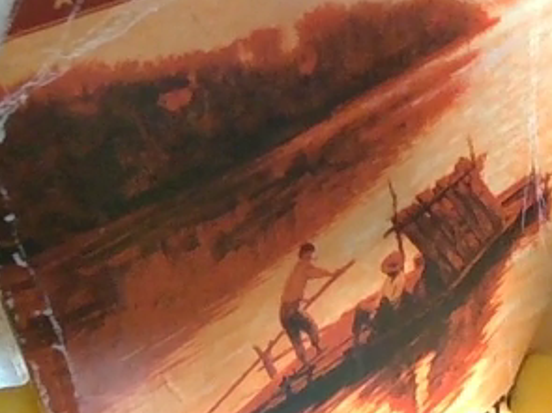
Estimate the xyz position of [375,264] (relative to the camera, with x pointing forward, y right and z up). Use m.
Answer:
(0.110, 0.015, -0.009)

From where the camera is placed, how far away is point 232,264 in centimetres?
9.3

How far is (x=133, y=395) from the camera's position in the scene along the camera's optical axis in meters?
0.09

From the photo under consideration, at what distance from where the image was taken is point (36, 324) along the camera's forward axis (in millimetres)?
82

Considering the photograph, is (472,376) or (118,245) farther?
(472,376)

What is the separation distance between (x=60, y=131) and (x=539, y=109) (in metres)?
0.08

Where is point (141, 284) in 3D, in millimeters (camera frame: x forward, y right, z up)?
(86, -15, -9)

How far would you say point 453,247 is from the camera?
0.12m

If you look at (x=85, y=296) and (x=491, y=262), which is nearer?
(x=85, y=296)

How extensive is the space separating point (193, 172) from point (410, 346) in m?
0.05

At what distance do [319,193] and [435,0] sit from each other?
3.2 centimetres

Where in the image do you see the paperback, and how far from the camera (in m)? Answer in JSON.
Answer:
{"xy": [300, 217], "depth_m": 0.098}

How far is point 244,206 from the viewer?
9.1cm

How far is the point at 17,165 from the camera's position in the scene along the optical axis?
0.248ft

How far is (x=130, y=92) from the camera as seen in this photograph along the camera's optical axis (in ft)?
0.26

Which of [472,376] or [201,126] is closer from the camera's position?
[201,126]

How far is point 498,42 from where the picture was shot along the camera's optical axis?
0.11 meters

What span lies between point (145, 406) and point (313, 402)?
0.03 m
